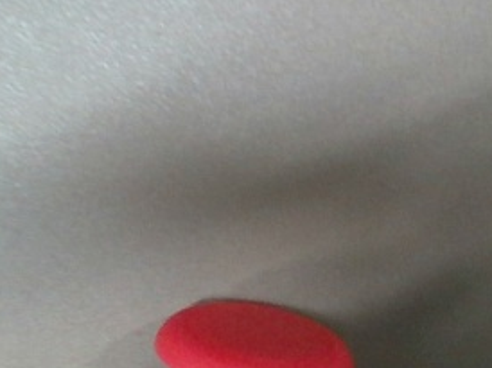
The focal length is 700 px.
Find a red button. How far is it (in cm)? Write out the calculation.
Position in the image: (254, 359)
Edge pixels: (162, 359), (351, 359)
Apparent size = 351 − 162 = 189 px
True size ≈ 3.9 cm
Depth = focal length × true size ÷ apparent size = 700 × 3.9 ÷ 189 = 14.4 cm
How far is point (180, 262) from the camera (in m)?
0.15
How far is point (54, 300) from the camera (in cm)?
14.7
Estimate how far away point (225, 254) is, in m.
0.15
